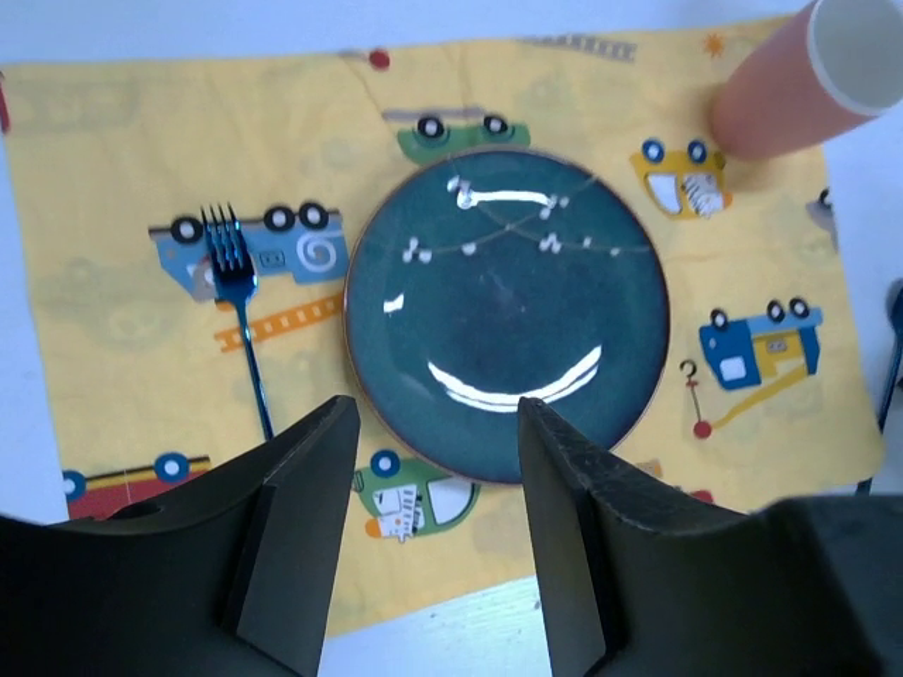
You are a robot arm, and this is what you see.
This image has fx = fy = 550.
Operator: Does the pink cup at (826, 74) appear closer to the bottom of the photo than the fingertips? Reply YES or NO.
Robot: NO.
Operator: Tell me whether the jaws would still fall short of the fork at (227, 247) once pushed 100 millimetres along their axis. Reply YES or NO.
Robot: YES.
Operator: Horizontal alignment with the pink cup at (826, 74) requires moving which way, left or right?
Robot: right
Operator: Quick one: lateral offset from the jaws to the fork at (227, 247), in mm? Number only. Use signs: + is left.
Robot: 132
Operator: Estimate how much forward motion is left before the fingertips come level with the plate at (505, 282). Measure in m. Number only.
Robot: 0.181
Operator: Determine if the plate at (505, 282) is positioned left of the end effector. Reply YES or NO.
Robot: NO.
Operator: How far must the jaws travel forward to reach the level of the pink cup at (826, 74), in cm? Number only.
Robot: 26.1
